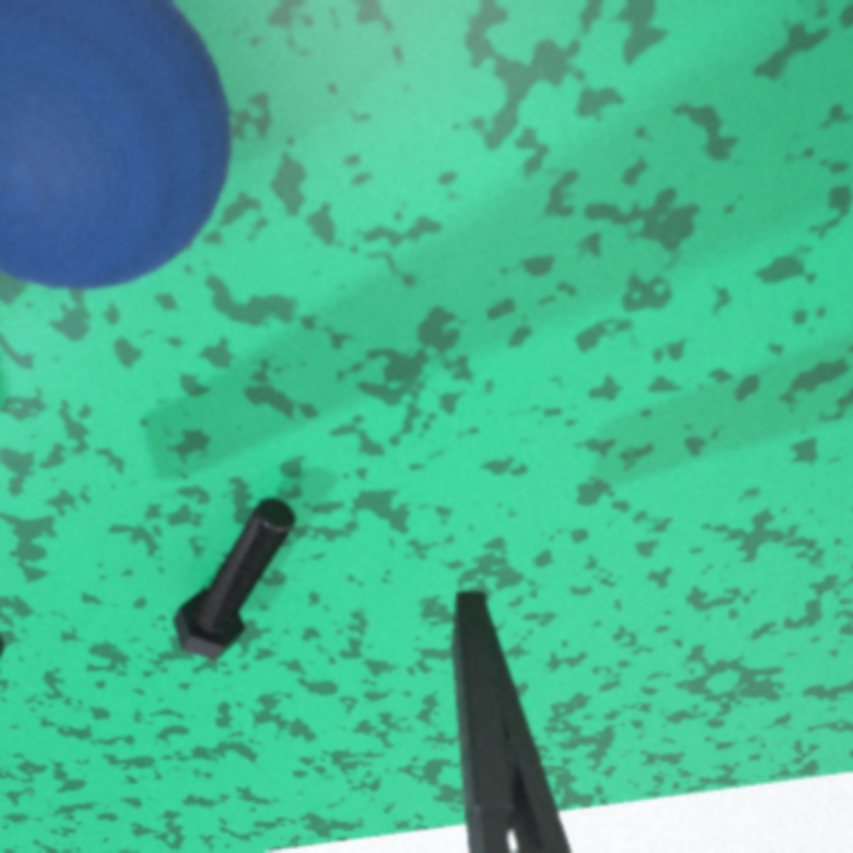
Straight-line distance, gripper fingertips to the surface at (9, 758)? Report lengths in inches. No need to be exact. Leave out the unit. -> 5
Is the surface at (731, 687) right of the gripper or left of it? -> right
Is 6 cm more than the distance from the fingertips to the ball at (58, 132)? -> No.
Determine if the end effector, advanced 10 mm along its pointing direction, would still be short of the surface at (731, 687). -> Yes.
